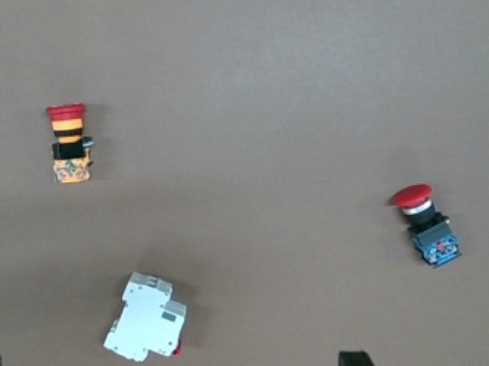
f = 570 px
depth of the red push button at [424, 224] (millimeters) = 561
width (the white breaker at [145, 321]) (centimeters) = 6.3
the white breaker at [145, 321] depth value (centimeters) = 56.4
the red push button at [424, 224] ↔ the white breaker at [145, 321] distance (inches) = 11.5
